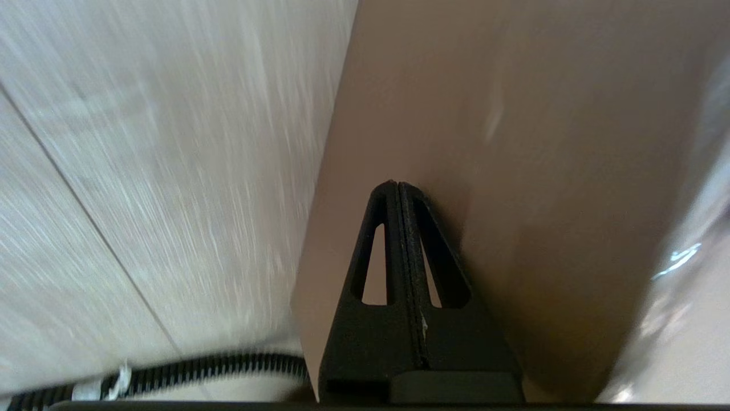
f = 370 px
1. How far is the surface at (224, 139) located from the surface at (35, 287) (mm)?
Straight line: 139mm.
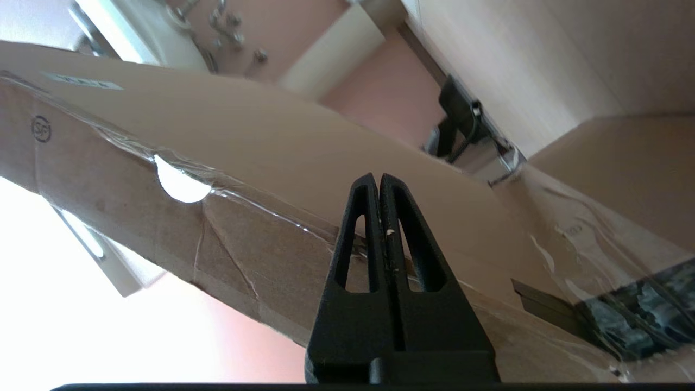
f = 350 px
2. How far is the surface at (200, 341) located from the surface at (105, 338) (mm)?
Straight line: 520mm.
